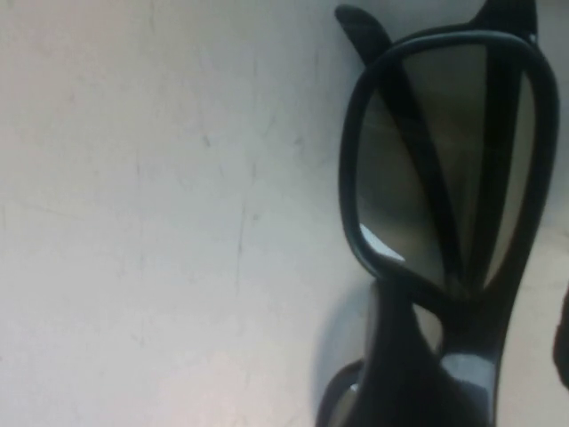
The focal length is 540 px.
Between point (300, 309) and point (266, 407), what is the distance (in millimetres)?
32

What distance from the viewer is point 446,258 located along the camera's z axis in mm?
141

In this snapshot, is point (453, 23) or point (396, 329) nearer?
point (396, 329)

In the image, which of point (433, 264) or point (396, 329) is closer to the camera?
point (396, 329)

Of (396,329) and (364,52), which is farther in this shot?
(364,52)

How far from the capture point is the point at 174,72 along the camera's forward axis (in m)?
0.133

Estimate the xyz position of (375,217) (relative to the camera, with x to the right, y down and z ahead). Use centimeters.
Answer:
(2.4, -0.2, 14.1)

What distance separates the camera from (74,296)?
5.78 inches

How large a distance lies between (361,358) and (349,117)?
2.68 inches

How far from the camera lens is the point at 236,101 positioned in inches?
5.31

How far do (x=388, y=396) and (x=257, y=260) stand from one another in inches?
3.29

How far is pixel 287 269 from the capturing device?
147 mm

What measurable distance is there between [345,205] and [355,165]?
0.035ft

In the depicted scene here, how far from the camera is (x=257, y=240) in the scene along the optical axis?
0.144 meters

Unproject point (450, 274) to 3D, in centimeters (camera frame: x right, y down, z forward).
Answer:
(4.3, 1.3, 14.0)

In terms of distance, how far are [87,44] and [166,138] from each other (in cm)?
2.8

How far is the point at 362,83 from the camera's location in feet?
0.431

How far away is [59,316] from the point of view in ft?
0.486

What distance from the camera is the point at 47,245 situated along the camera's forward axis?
0.143 metres

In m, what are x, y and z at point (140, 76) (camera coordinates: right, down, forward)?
(-0.035, -0.036, 0.133)
